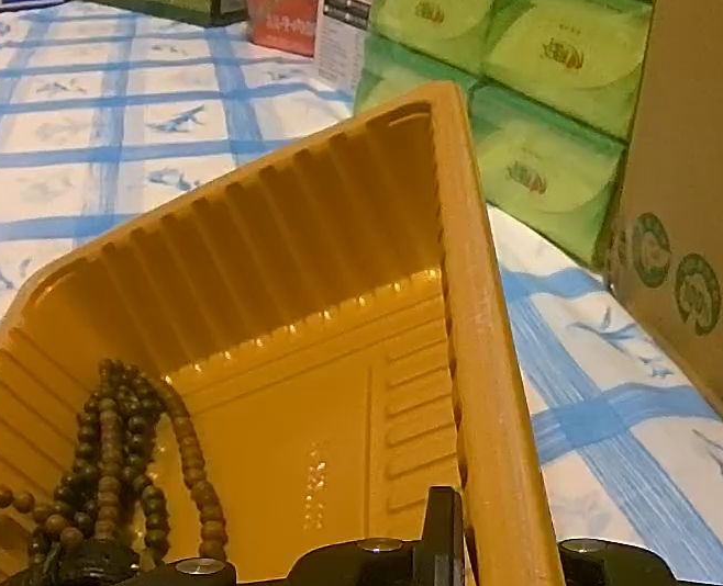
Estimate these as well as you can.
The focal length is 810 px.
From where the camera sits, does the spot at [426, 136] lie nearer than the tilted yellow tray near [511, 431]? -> No
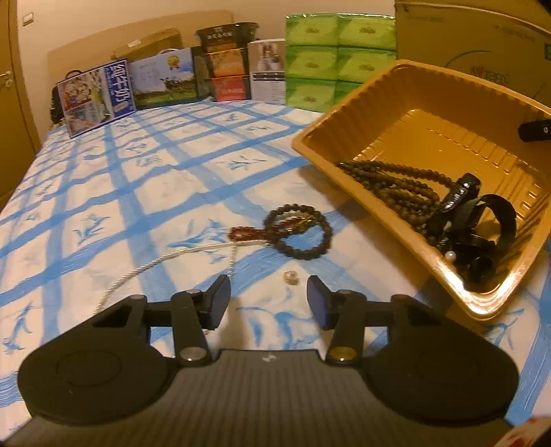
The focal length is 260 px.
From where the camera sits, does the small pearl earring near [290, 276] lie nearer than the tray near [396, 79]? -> Yes
